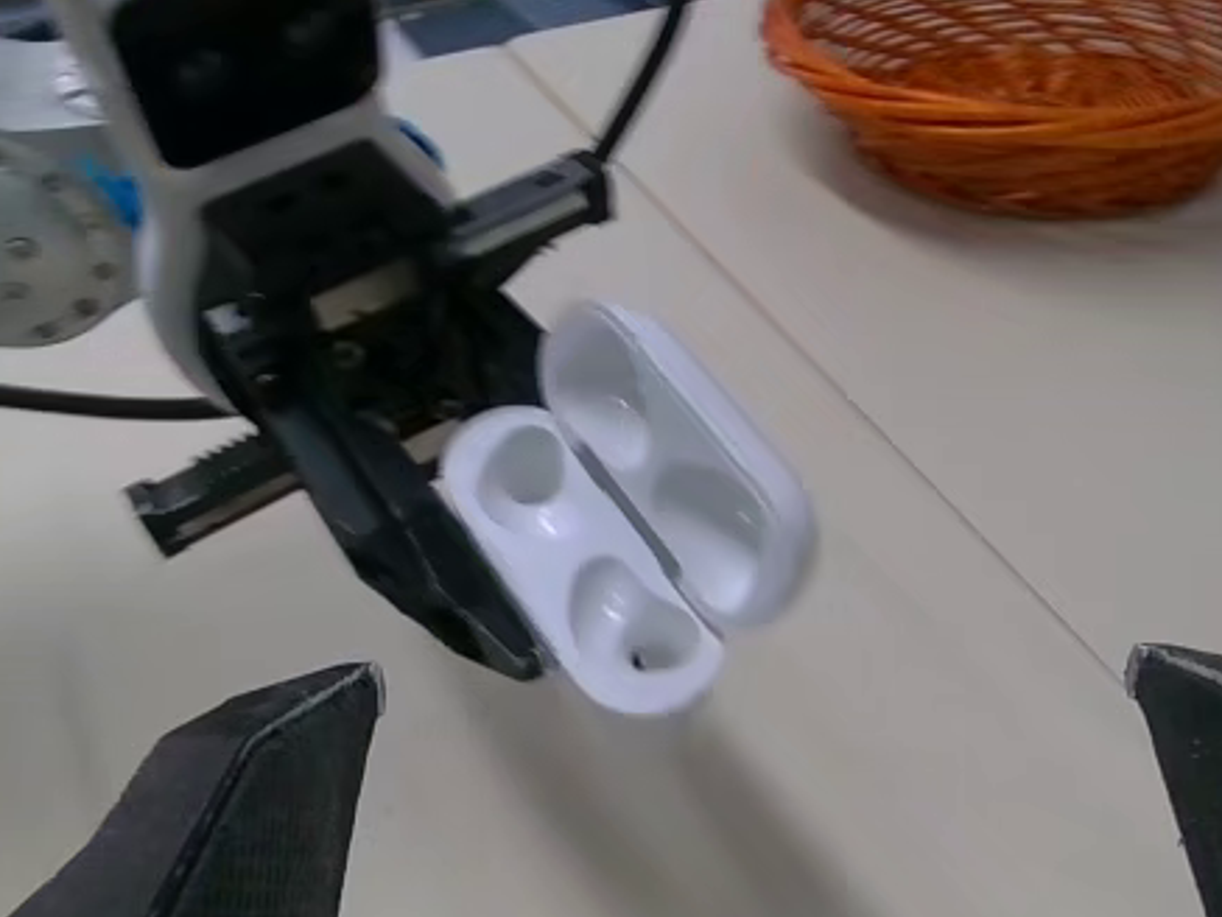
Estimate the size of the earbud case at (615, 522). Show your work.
Physical size: about 4.4 cm
Edge pixels: (527, 612), (734, 404)
Apparent size = sqrt((734 - 527)^2 + (612 - 404)^2) = 293 px
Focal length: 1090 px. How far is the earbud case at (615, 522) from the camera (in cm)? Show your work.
Depth = focal length * physical size / apparent size = 1090 * 4.4 / 293 = 16.4 cm
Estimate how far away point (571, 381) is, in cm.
18.2
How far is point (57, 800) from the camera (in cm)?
32.3
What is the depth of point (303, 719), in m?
0.084
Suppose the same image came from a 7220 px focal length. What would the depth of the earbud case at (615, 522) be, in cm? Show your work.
Depth = focal length * physical size / apparent size = 7220 * 4.4 / 293 = 108.4 cm
